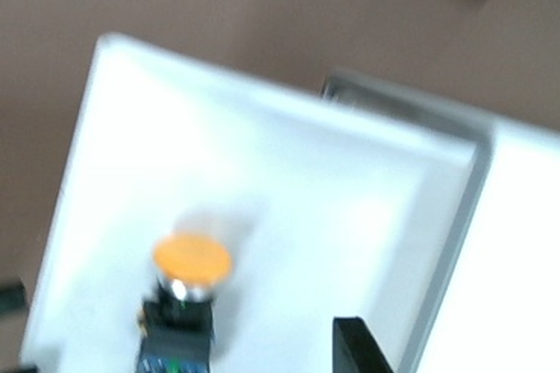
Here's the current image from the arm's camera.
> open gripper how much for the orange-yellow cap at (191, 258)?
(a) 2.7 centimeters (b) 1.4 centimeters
a
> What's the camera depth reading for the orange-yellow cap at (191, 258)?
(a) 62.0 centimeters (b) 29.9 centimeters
b
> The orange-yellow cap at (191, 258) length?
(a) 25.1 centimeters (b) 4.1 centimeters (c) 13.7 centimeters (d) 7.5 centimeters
b
